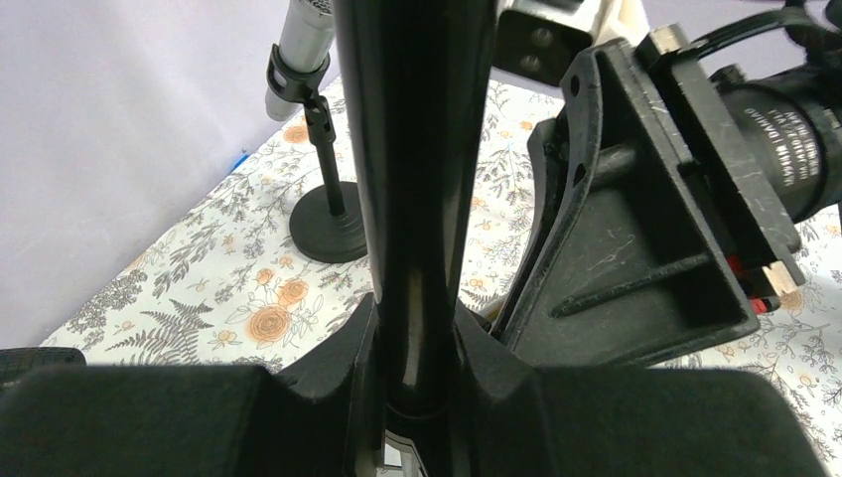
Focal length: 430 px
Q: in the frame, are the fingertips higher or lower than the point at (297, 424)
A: The fingertips are higher in the frame.
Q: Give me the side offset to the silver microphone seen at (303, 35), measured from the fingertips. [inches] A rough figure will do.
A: Should be 3 in left.
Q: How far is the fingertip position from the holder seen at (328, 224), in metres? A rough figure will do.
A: I estimate 0.34 m.
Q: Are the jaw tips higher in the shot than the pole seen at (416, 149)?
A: No.
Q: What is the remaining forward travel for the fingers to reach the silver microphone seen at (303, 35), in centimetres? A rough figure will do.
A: That'd be 21 cm.
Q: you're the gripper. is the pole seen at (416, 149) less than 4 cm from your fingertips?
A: no
